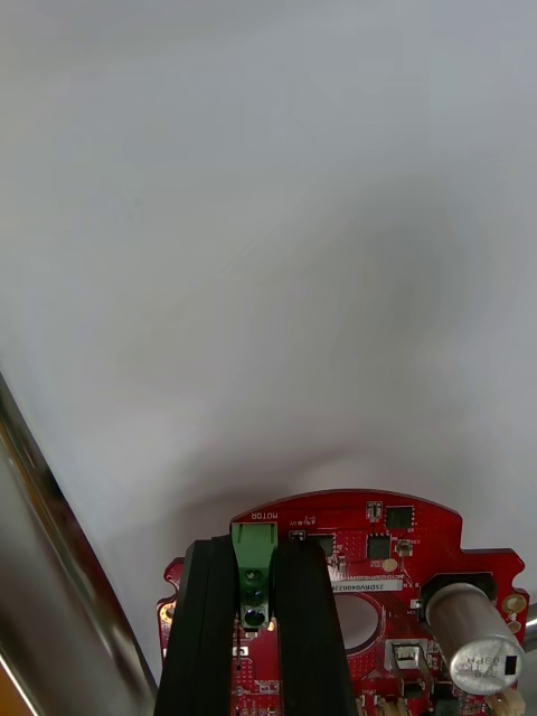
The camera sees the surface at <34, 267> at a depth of 3.9 inches.
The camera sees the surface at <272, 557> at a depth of 3.8 inches.
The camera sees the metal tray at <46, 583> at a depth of 4.3 inches.
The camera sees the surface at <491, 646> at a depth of 3.7 inches.
